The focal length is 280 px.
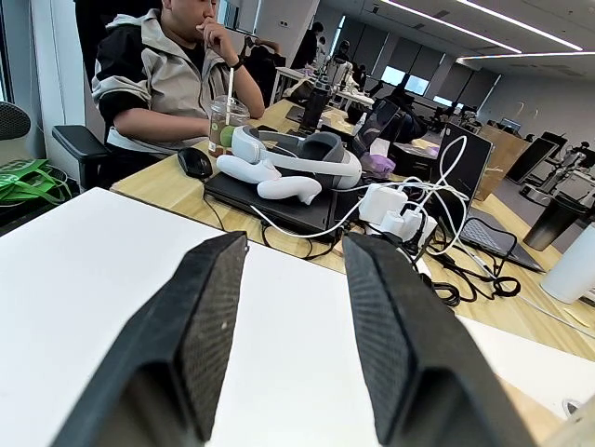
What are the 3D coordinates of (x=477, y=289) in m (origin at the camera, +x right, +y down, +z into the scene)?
(0.336, 0.108, 0.522)

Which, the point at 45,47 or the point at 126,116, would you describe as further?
the point at 45,47

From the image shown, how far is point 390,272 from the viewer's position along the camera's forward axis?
70mm

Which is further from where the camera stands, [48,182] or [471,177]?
[48,182]

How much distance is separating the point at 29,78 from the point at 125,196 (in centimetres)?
120.7

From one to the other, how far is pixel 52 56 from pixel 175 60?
2.061 ft

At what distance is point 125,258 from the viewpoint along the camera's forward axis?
0.34 meters

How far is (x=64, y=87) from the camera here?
1.12m

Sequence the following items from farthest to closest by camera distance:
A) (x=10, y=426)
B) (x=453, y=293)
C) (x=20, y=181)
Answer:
(x=20, y=181), (x=453, y=293), (x=10, y=426)

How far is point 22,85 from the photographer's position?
1.14 m

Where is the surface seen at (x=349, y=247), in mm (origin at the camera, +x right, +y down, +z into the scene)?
(18, 5, 95)

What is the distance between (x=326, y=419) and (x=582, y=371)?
452 mm

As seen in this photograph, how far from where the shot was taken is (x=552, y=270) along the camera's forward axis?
0.65 meters

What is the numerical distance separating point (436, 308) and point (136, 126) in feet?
2.96

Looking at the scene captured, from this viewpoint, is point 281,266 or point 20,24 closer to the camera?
point 281,266

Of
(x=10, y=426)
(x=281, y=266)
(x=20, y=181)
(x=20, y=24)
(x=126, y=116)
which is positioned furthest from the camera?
(x=20, y=181)

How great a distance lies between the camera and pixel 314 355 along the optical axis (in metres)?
0.31

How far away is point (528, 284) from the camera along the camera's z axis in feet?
2.12

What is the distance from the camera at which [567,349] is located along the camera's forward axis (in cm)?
48.0

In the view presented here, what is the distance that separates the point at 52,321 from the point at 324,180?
49.5 cm

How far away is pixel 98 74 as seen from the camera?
0.77 metres

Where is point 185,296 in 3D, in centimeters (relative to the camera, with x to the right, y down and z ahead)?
(-2.5, 1.5, 6.3)

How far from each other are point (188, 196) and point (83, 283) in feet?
0.79
